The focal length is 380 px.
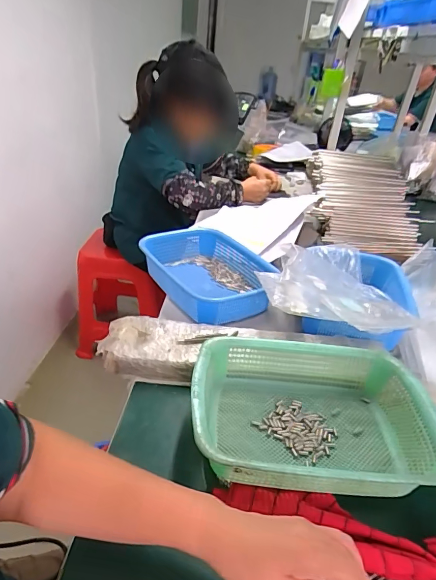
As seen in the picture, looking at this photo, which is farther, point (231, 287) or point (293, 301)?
point (231, 287)

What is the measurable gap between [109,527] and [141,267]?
4.000ft

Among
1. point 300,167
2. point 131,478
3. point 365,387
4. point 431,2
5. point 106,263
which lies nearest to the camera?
point 131,478

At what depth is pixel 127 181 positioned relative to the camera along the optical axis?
1.29m

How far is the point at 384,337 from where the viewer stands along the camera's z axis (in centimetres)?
65.8

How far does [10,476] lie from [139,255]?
117.7 centimetres

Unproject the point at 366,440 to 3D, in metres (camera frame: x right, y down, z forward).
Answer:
(0.202, 0.210, 0.508)

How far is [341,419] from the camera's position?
0.53 m

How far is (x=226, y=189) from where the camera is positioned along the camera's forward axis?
49.59 inches

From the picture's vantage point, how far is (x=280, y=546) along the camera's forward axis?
0.28 meters

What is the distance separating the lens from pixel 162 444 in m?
0.47

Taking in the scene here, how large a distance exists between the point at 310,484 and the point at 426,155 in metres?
1.45

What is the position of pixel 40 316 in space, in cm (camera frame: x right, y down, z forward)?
(-82.1, 13.8, 174.1)

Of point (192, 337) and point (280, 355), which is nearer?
point (280, 355)

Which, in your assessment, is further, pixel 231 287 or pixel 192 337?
pixel 231 287

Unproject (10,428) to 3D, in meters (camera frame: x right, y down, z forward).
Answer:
(-0.177, 0.120, 0.306)

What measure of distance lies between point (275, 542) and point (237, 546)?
0.03 meters

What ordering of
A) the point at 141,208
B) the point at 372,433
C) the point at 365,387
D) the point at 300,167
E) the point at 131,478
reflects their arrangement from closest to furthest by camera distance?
the point at 131,478 < the point at 372,433 < the point at 365,387 < the point at 141,208 < the point at 300,167

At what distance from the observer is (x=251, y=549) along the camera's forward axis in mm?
282

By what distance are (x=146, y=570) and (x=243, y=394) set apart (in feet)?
0.88

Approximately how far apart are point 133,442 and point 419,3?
3.294 feet

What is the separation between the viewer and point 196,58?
1.10 m

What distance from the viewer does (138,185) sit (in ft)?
4.18
